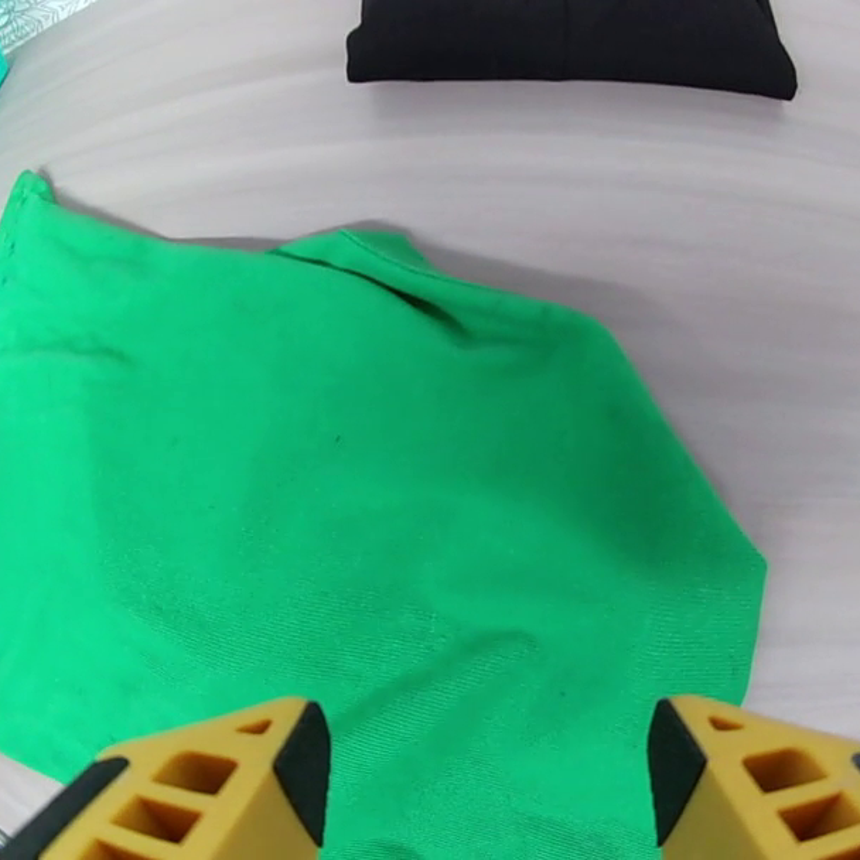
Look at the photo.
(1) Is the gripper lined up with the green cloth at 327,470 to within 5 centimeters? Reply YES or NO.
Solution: NO
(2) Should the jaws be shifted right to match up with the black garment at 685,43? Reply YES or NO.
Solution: YES
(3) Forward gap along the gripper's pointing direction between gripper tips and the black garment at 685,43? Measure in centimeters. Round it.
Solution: roughly 21 centimeters
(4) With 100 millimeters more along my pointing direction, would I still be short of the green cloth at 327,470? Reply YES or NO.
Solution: YES
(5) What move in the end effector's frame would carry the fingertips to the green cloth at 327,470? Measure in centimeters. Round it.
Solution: left 7 centimeters, then down 3 centimeters, then forward 14 centimeters
